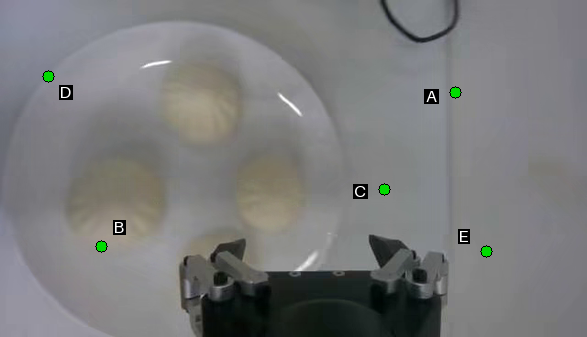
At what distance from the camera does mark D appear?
27.2 centimetres

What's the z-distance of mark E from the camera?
41.3 centimetres

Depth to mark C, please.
42.0 centimetres

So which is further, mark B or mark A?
mark A

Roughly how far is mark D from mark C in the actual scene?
39.4 centimetres

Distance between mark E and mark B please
46.7 centimetres

